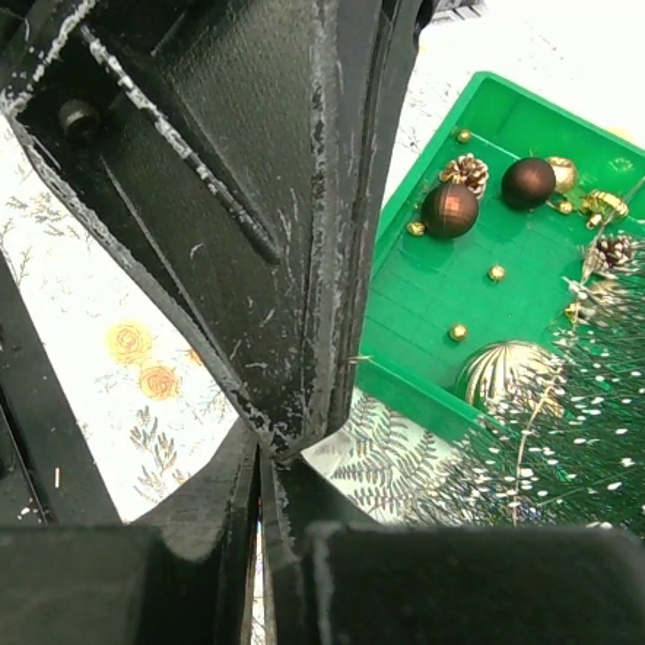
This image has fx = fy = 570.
Query: Is the dark red ball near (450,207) too wide for fingers limited to a 1 in opening? Yes or no?
Result: Yes
Query: How must the dark red ball near (450,207) translate in the camera frame (left/right, up/down, forward/back) to arrive where the green tray near (429,285) is? Answer in inches.
Result: 0.7 left, 2.6 down, 0.1 forward
